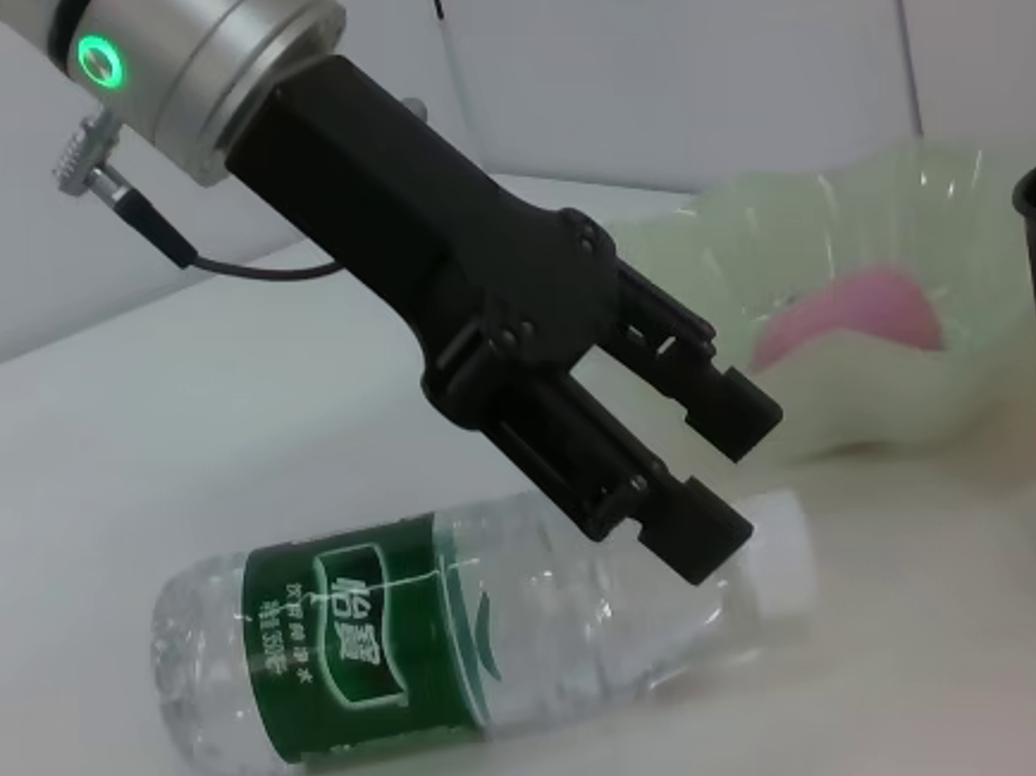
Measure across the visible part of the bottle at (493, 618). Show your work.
Real size ≈ 17.6 cm
Edge pixels: (159, 686), (812, 555)
Size in the image = √((812 − 159)² + (686 − 555)²) = 666 px
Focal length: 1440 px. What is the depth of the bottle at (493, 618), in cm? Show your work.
Distance = focal length × real size / size in the image = 1440 × 17.6 / 666 = 38.1 cm
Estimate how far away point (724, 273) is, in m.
0.604
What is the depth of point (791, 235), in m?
0.608
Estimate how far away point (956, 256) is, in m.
0.575
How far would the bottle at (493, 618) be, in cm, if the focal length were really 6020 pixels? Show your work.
Distance = focal length × real size / size in the image = 6020 × 17.6 / 666 = 159.1 cm
